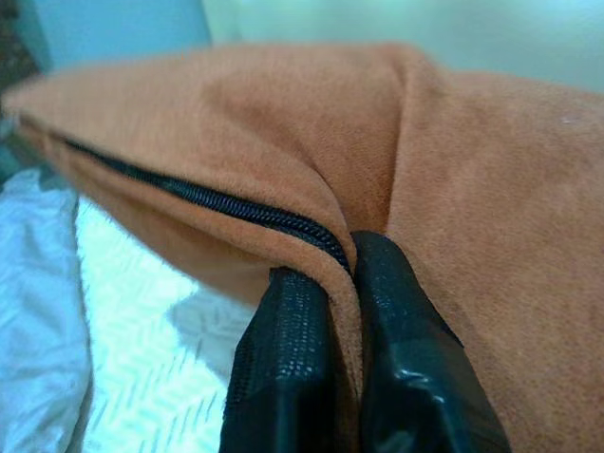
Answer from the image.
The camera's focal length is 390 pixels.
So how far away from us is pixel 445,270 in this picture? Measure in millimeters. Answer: 95
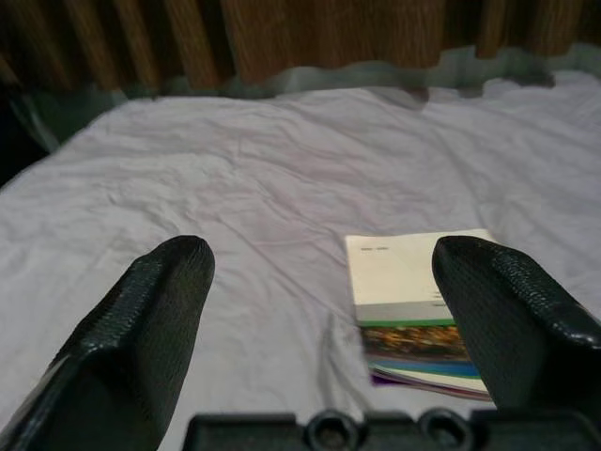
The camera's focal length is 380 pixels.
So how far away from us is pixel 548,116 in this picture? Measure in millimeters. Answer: 756
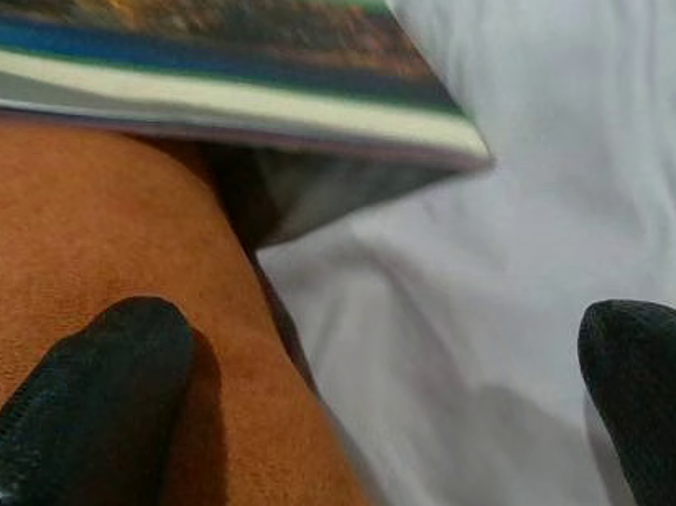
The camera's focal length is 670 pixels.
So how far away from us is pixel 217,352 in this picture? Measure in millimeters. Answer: 115
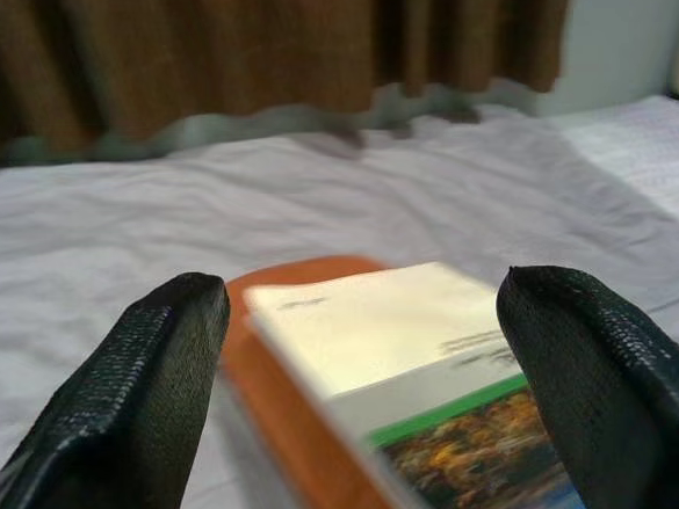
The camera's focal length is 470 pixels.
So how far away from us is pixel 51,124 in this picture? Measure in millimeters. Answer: 807
